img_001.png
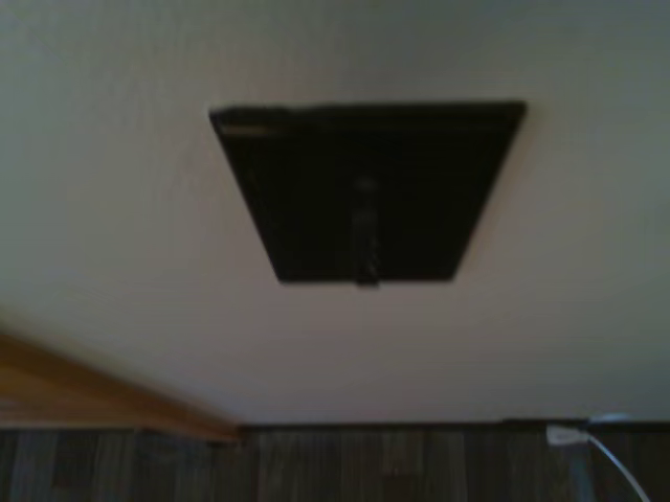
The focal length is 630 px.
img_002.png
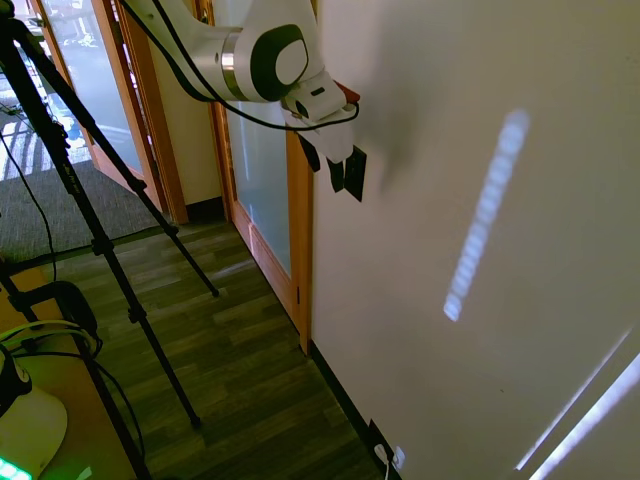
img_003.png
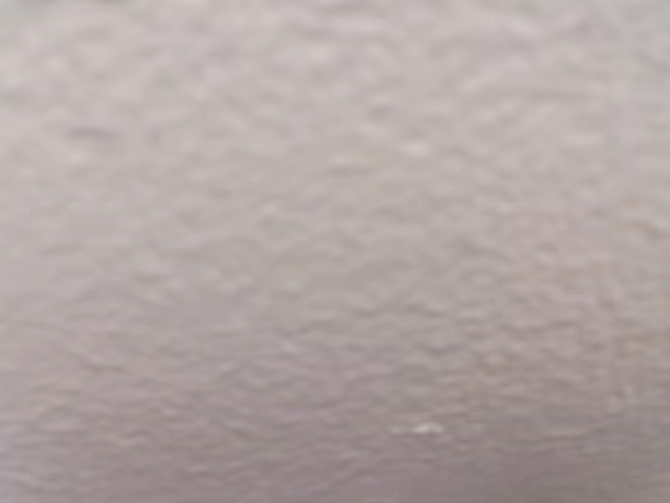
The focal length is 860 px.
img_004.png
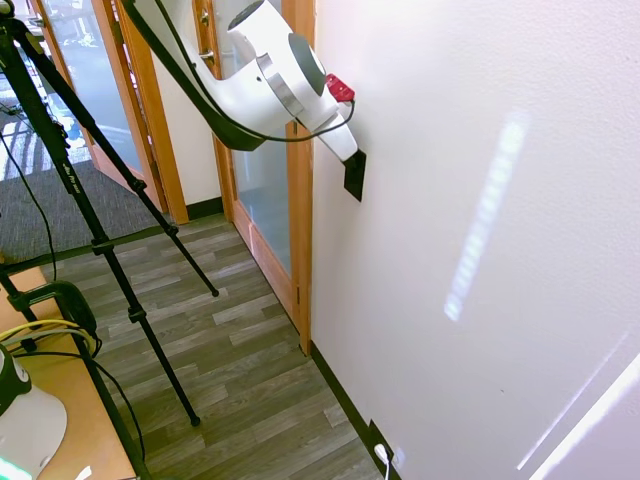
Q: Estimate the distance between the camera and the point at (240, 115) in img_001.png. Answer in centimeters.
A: 12.5 centimeters
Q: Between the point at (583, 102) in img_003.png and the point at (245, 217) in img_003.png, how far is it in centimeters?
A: 2.6 centimeters
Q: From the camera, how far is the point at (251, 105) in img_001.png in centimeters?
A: 12.3 centimeters
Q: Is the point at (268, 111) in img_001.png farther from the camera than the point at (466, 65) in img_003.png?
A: yes
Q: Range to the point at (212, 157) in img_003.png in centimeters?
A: 6.1 centimeters
